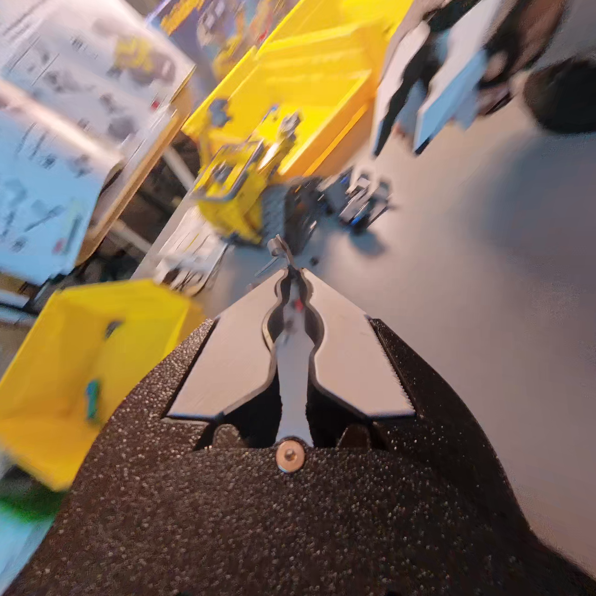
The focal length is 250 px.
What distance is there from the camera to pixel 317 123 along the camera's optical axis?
1.518ft

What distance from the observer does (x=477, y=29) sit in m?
0.165

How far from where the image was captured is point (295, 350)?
290 millimetres

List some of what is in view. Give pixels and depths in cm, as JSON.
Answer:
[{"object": "large yellow bin", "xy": [309, 80], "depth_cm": 44.9}, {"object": "yellow tracked model", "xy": [238, 193], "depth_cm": 28.4}, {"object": "small yellow bin", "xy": [48, 419], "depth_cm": 39.6}, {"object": "grey table", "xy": [483, 290], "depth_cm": 22.7}]

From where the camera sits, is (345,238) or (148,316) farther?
(148,316)

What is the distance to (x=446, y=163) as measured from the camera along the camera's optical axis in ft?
0.991

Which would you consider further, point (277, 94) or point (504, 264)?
point (277, 94)

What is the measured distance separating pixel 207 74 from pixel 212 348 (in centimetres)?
67.8

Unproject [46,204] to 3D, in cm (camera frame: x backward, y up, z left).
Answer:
(-27.0, 10.1, 27.1)

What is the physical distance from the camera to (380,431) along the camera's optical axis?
61mm

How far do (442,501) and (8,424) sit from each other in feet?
1.810

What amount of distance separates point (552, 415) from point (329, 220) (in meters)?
0.293

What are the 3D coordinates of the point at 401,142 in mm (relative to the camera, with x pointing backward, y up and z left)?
(-350, 217, -145)

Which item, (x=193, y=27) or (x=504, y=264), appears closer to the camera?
(x=504, y=264)

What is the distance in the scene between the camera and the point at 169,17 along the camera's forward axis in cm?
45.4

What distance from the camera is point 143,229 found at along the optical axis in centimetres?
232.6

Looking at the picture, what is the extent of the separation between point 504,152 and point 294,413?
1.187 feet

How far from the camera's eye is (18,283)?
2.894 meters
